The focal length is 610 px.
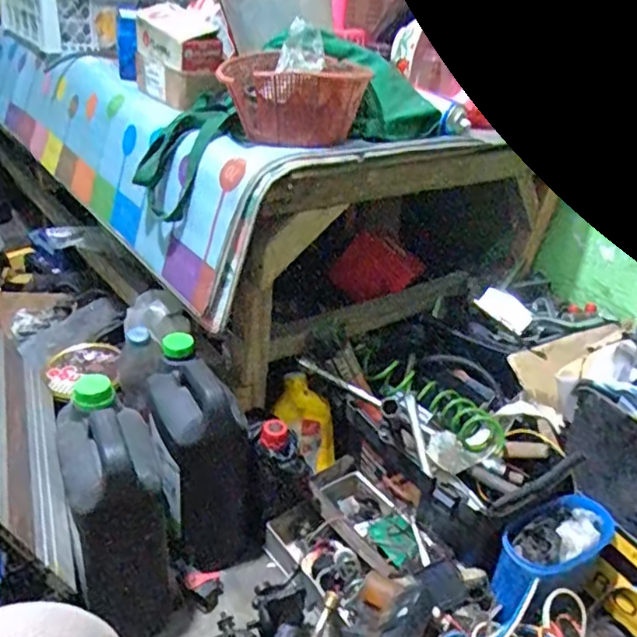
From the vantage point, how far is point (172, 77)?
0.995m

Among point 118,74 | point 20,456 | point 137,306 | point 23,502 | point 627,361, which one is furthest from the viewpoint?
point 118,74

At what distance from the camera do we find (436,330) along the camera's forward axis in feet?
3.849

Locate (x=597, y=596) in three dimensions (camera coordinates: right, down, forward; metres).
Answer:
(0.416, 0.415, 0.910)

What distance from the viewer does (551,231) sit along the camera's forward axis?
3.955 ft

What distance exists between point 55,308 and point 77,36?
0.606 metres

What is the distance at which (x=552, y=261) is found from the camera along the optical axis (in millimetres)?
1231

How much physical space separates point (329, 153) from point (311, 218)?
9.1cm

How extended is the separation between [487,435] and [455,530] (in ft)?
0.561

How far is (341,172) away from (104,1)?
2.693ft

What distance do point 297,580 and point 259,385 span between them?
0.302 m

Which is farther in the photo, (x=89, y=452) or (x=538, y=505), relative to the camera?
(x=538, y=505)

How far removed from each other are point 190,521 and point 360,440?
31.9 centimetres

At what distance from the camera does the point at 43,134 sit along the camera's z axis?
1349 millimetres

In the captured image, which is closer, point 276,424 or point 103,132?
point 276,424

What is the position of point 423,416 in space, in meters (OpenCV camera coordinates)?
(0.174, 0.162, 1.012)

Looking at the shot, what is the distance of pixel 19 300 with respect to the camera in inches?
55.64

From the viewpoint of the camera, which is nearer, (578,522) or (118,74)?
(578,522)

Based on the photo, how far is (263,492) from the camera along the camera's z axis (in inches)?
37.08

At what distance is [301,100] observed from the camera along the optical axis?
799 mm

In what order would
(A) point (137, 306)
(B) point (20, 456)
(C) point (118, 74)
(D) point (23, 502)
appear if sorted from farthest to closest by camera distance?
1. (C) point (118, 74)
2. (A) point (137, 306)
3. (B) point (20, 456)
4. (D) point (23, 502)

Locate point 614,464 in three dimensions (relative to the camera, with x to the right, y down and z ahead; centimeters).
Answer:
(41.4, 20.5, 85.6)

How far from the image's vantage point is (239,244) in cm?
79.6
